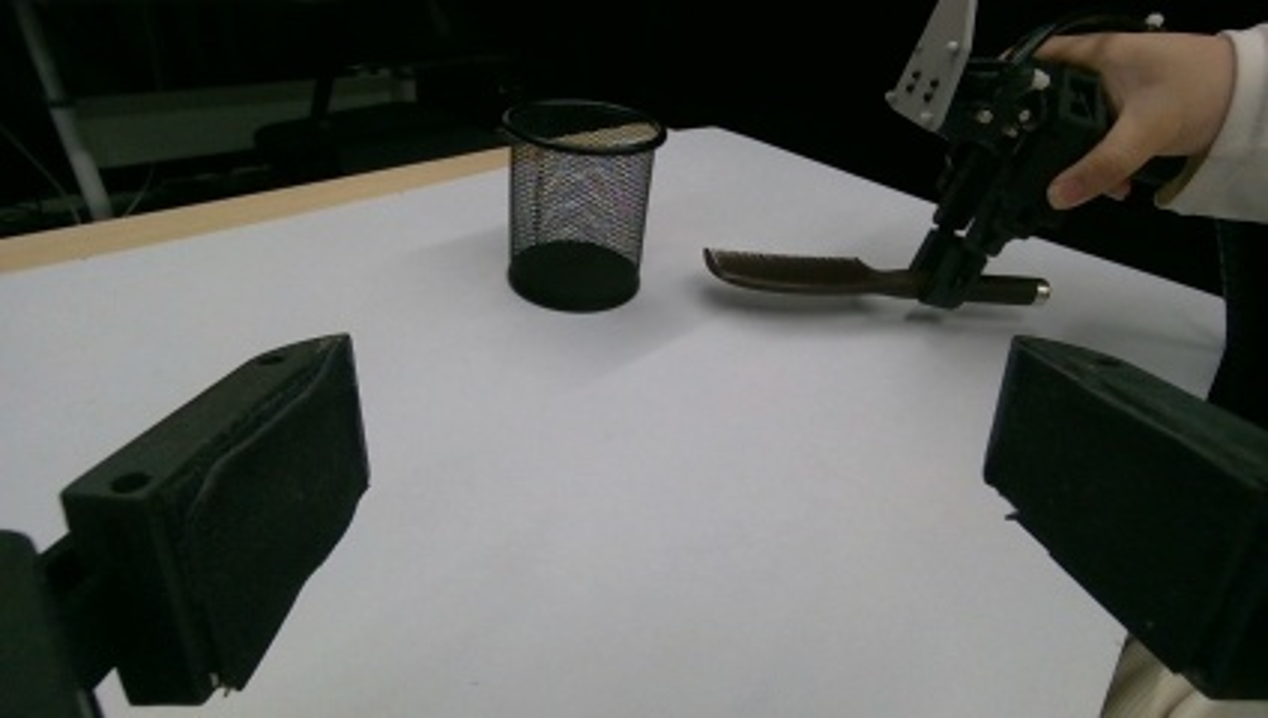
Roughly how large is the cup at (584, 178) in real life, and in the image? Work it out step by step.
Real span ≈ 12.8 cm
Opposite edges: (584, 100), (584, 309)
Span in pixels = 309 - 100 = 209 px
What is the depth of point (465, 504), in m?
0.257
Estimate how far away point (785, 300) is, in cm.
42.1
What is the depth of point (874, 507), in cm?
27.9
